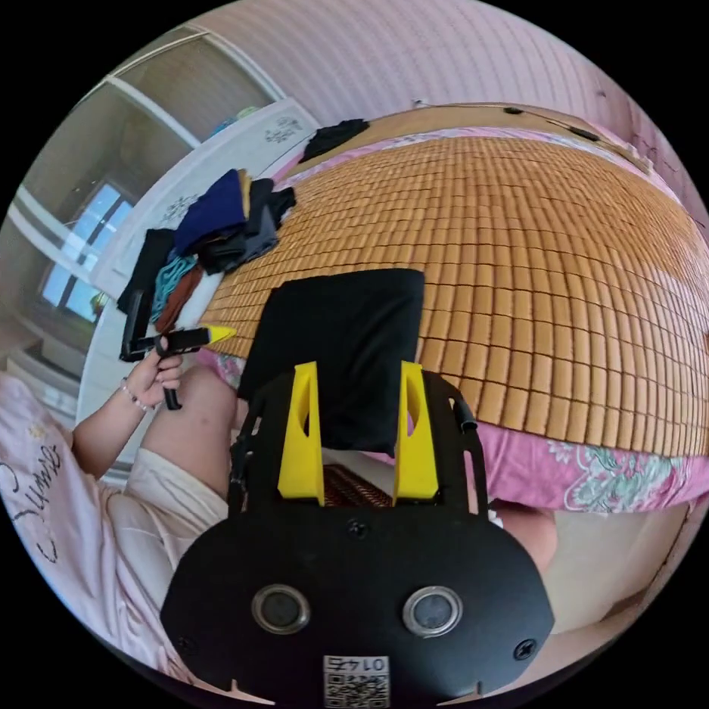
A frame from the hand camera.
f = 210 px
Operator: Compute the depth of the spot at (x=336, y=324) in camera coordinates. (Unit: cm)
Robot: 26.6 centimetres.
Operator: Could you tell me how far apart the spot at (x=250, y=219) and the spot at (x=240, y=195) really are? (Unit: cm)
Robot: 9.4 centimetres.
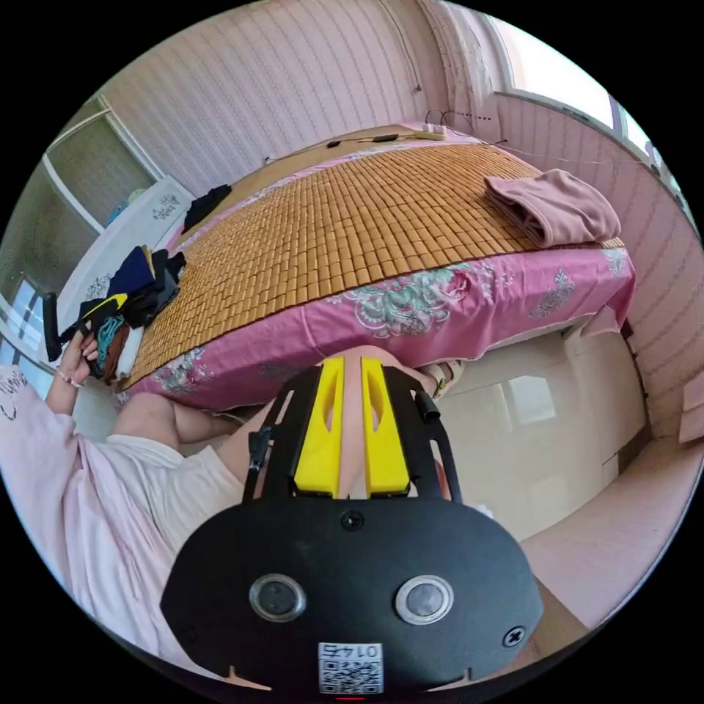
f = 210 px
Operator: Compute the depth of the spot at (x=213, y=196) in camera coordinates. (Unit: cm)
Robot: 106.7 centimetres.
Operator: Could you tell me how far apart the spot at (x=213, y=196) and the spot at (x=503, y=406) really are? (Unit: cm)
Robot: 223.3 centimetres.
